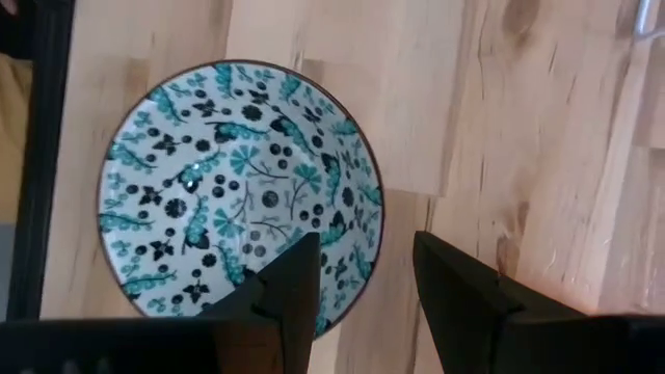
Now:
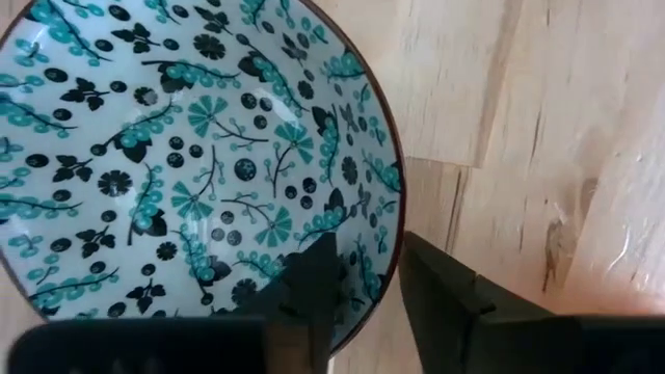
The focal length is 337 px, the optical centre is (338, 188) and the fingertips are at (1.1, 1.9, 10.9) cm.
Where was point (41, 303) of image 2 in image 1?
[128, 290]
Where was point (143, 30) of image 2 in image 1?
[211, 103]
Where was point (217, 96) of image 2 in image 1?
[252, 145]
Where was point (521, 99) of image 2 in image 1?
[469, 147]
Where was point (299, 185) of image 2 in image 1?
[310, 210]
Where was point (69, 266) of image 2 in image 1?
[145, 265]
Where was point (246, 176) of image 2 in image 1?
[271, 203]
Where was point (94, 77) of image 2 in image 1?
[174, 133]
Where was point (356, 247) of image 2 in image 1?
[353, 249]
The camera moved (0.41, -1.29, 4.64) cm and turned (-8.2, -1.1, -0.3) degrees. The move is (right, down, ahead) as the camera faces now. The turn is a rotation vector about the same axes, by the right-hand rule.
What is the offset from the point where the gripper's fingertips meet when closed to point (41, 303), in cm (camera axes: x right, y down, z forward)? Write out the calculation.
In image 1: (128, 290)
Lens distortion: small
With the camera's turn undone = (128, 290) rotated by (8.2, 1.1, 0.3) degrees = (143, 237)
Shift in x = 143 − 41 = 102 px
Pixels from centre = 143 − 338 = -195 px
Depth = (focal length × move right − pixels from centre × move ahead) / shift = (337 × 0.41 − (-195) × 4.64) / 102 = (138.17 − (-904.8)) / 102 = 1042.97 / 102 = 10.2 cm
Right of the camera = (x − centre x) × depth / focal length = (41 − 338) × 10.2 / 337 = -9.0 cm
Down from the camera = (y − centre y) × depth / focal length = (303 − 188) × 10.2 / 337 = 3.5 cm
From the fingertips = (right, down, depth) − fingertips = (-9.0, 3.5, 10.2) − (1.1, 1.9, 10.9) = (-10.1, 1.6, -0.7) cm
Would the fingertips close on that exact spot? no
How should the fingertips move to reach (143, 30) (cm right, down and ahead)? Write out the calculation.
In image 1: (211, 103)
Lens distortion: small
With the camera's turn undone = (211, 103) rotated by (8.2, 1.1, 0.3) degrees = (213, 50)
Shift in x = 213 − 143 = 70 px
Pixels from centre = 213 − 338 = -125 px
Depth = (focal length × move right − pixels from centre × move ahead) / shift = (337 × 0.41 − (-125) × 4.64) / 70 = (138.17 − (-580)) / 70 = 718.17 / 70 = 10.3 cm
Right of the camera = (x − centre x) × depth / focal length = (143 − 338) × 10.3 / 337 = -6.0 cm
Down from the camera = (y − centre y) × depth / focal length = (30 − 188) × 10.3 / 337 = -4.8 cm
From the fingertips = (right, down, depth) − fingertips = (-6.0, -4.8, 10.3) − (1.1, 1.9, 10.9) = (-7.1, -6.7, -0.6) cm
Would the fingertips close on that exact spot? no
